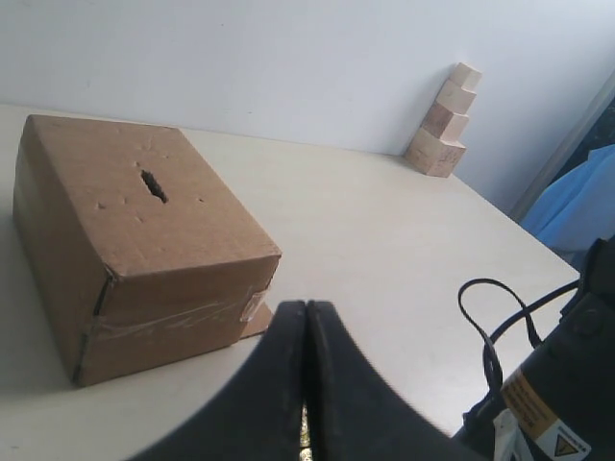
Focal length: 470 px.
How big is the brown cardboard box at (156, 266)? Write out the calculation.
True size ≈ 21.2 cm
Endpoints: (107, 122), (188, 356)
Apparent size = sqrt((188 - 107)^2 + (356 - 122)^2) = 248 px
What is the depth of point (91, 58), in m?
0.602
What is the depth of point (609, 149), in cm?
182.4
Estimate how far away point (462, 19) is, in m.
0.889
